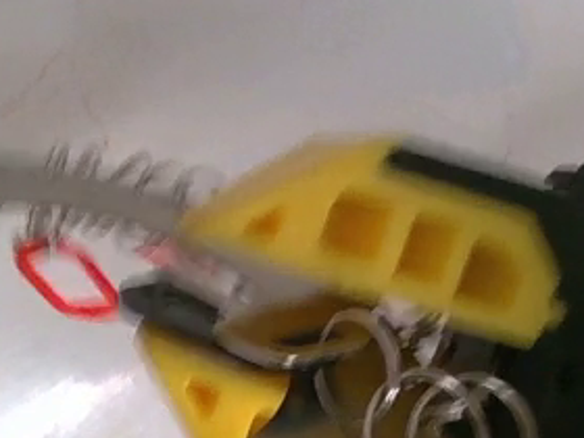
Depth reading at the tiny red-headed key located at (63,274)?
32 centimeters.
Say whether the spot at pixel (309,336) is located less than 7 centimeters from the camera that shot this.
No.
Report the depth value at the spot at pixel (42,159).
31 centimeters.
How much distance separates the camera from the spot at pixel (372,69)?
43 centimeters.
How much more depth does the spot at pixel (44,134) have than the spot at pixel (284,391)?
17 centimeters.
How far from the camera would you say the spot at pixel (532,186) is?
14 centimeters.
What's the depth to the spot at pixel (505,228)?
14 centimeters.
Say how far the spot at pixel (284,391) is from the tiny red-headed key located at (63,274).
20 centimeters.
